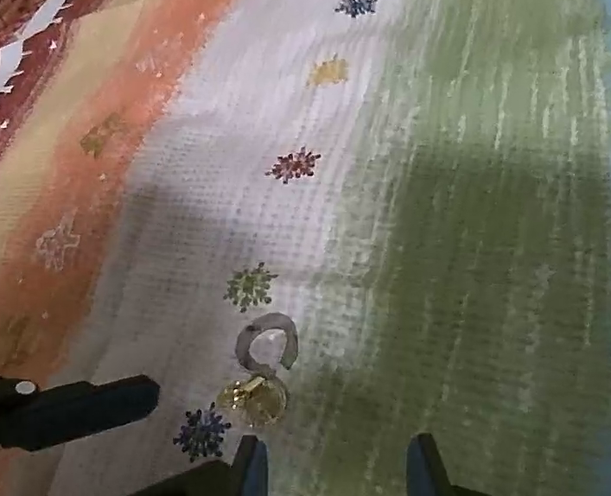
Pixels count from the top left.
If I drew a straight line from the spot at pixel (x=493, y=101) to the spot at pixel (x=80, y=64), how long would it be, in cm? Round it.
Estimated: 31 cm.
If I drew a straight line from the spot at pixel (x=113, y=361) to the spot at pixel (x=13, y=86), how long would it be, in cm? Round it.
Estimated: 34 cm.
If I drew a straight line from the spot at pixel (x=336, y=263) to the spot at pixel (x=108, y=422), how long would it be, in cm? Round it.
Estimated: 10 cm.
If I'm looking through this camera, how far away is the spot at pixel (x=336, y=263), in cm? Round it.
The camera is 20 cm from the spot at pixel (x=336, y=263).
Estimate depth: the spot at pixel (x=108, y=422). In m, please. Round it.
About 0.17 m.
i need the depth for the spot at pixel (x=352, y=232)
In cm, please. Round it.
That's 20 cm.
